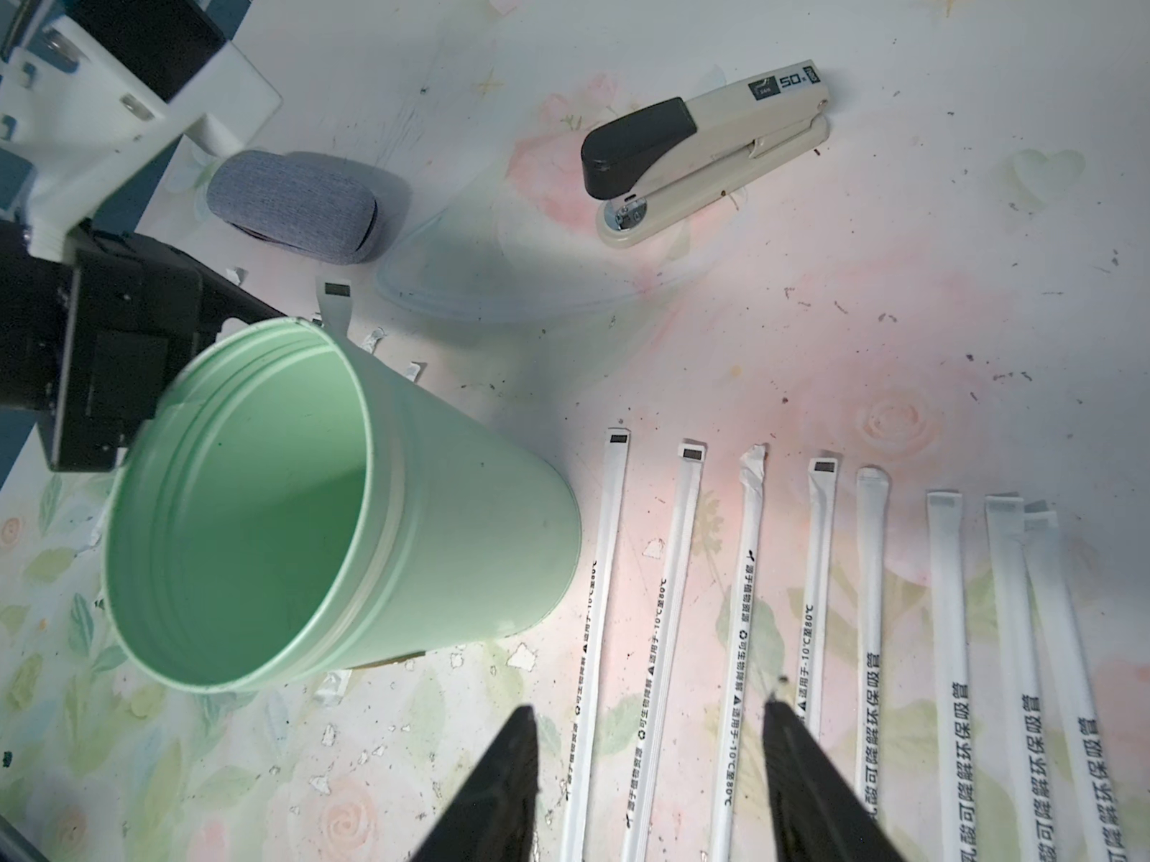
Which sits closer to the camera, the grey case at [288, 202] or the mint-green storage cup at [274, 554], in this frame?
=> mint-green storage cup
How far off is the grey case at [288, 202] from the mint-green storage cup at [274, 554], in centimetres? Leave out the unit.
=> 28.3
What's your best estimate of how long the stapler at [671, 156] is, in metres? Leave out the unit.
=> 0.145
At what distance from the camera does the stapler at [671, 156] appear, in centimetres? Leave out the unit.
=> 27.9
